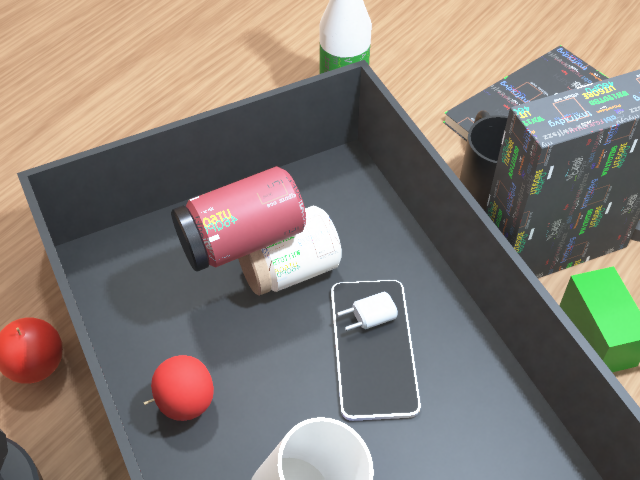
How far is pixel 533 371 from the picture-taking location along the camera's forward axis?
862 mm

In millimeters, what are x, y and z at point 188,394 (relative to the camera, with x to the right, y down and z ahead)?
(-121, 142, 804)

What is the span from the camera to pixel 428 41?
120.2 centimetres

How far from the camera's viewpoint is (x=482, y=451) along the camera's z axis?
82.6 cm

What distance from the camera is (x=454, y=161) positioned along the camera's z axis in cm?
106.2

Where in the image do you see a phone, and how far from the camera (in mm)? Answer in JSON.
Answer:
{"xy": [374, 357], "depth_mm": 880}

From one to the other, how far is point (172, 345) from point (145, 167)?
199 mm

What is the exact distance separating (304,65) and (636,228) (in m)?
0.477

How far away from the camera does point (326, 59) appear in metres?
1.021

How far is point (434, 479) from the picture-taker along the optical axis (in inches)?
31.85

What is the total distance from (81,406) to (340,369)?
10.14 inches

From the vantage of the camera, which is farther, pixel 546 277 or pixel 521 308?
pixel 546 277

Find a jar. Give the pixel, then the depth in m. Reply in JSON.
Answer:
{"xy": [239, 218], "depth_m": 0.828}

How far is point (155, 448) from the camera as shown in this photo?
0.827m

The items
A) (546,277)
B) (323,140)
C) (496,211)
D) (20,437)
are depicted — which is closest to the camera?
(20,437)

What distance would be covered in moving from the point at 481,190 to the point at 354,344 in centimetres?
23.5

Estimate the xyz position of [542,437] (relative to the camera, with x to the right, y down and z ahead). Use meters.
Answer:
(0.213, 0.189, 0.835)

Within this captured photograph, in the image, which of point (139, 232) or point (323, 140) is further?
point (323, 140)

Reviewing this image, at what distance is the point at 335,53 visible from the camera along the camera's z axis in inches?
39.56
